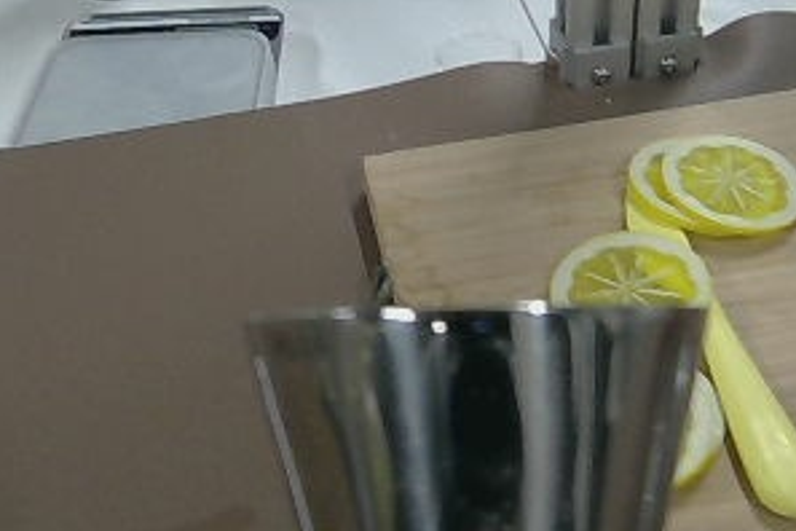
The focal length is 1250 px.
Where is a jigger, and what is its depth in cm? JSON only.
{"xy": [475, 454], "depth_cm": 12.1}
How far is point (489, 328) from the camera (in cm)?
12.0
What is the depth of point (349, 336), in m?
0.120
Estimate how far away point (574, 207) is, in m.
0.510
